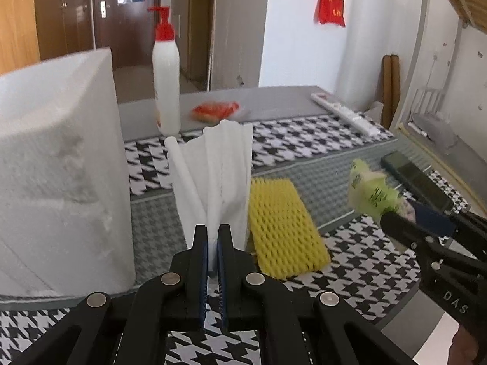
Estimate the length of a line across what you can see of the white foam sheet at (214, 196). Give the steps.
Physical span ≈ 4.4 cm
Edges: (176, 202), (248, 191)
Span in the image = √((248 - 176)² + (202 - 191)²) = 73 px
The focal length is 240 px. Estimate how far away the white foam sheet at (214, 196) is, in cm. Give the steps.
Distance from the camera = focal length × physical span / span in the image = 240 × 4.4 / 73 = 14.5 cm
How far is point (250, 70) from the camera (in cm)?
146.9
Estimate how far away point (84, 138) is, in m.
0.101
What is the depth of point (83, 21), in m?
2.438
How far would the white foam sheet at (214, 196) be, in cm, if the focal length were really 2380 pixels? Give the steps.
Distance from the camera = focal length × physical span / span in the image = 2380 × 4.4 / 73 = 143.5 cm
